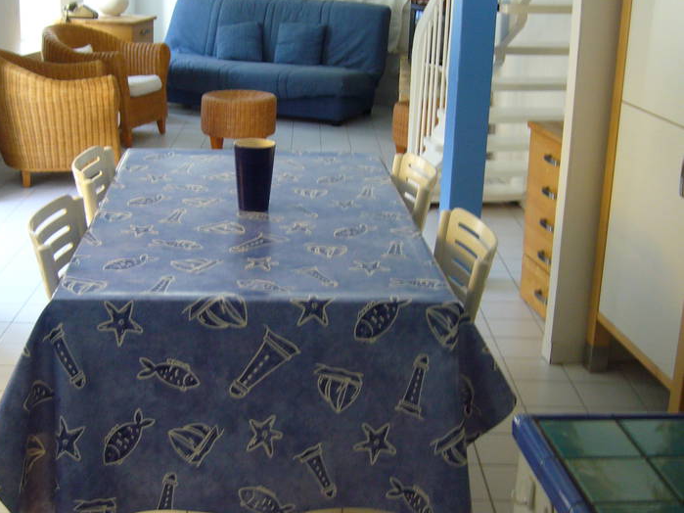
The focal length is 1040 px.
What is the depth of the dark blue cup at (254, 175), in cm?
278.7
